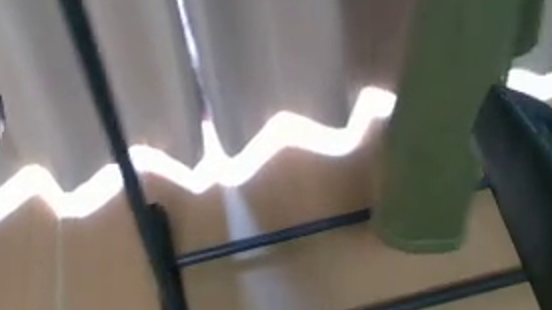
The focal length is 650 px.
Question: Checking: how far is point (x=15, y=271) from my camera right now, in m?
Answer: 0.975 metres

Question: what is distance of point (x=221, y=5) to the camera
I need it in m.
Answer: 0.852 metres

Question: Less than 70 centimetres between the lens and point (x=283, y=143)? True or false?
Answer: false

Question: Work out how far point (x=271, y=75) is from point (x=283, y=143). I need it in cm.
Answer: 15.6 centimetres

